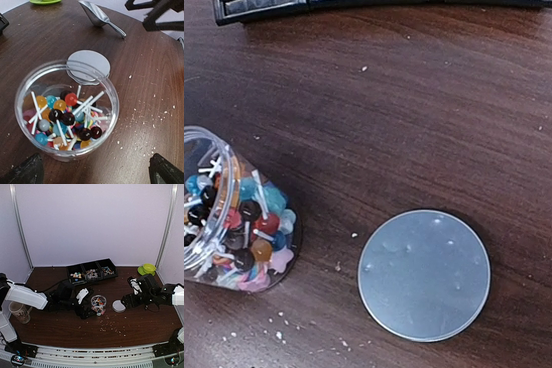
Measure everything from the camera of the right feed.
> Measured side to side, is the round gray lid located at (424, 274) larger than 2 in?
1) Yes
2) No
1) Yes
